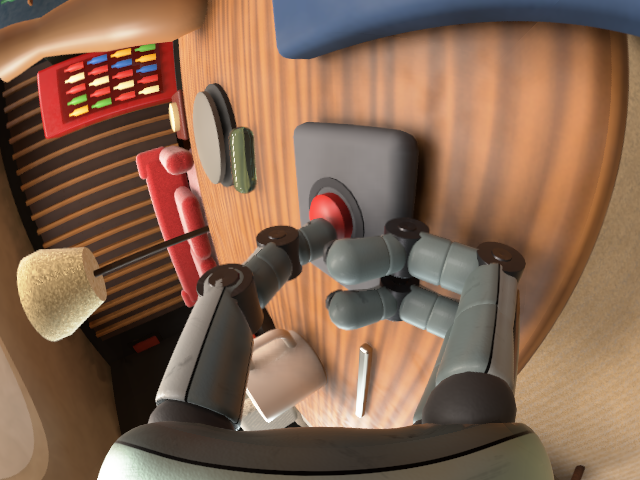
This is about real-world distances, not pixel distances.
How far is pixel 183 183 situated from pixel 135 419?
412.7cm

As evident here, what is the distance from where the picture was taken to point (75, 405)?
6.784 ft

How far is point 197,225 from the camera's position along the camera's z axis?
2338mm

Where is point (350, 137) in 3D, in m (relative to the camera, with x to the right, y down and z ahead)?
(0.013, -0.045, 0.110)

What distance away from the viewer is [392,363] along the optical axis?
0.570 ft

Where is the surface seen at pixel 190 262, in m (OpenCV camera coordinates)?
(-1.618, 0.281, 3.035)

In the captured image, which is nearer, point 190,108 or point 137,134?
point 190,108

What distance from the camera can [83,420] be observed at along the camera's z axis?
80.32 inches

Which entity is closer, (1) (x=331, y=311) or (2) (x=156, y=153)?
(1) (x=331, y=311)

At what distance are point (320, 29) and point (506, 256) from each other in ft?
0.362

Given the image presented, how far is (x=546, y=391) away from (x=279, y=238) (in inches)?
49.50

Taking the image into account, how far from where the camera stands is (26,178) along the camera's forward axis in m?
1.909

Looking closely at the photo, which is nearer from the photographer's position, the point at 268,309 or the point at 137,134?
the point at 268,309

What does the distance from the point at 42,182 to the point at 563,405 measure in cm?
521.2

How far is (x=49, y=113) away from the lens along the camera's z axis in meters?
1.402

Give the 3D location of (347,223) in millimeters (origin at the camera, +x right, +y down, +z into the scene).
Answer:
(13, -8, 127)

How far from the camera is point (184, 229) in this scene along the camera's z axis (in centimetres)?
264.8

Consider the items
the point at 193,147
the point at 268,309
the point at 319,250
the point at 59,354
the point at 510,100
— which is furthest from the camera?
the point at 59,354

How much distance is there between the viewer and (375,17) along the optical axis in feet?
0.221

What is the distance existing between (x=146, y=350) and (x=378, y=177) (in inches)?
242.89

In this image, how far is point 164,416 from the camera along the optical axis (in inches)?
1.61

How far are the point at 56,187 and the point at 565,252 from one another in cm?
426.7

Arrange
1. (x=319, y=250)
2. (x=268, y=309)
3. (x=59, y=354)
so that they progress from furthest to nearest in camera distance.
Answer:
1. (x=59, y=354)
2. (x=268, y=309)
3. (x=319, y=250)
